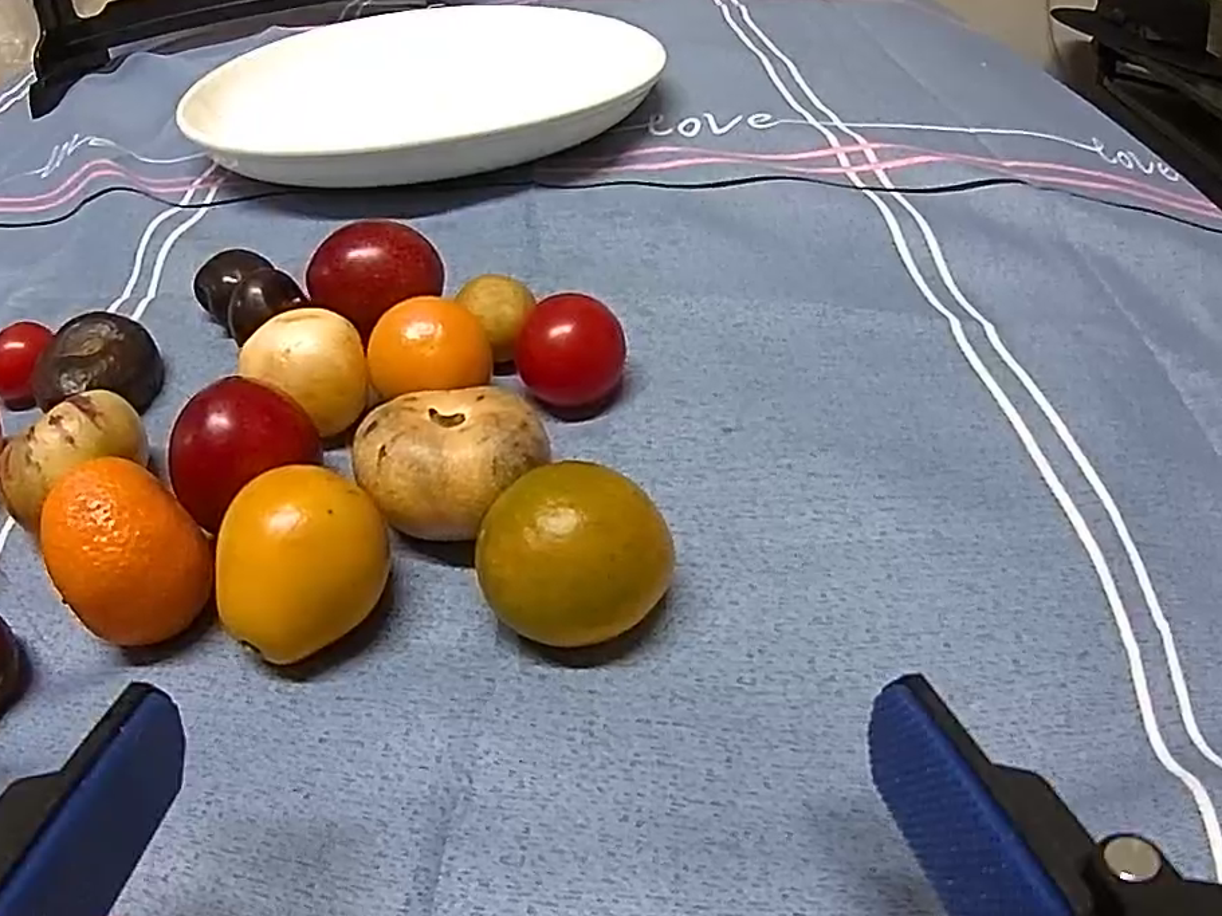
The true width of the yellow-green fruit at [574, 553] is 3.8 centimeters.
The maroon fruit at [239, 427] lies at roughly 18.5 centimeters from the camera.
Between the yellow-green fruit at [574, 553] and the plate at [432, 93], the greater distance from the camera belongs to the plate.
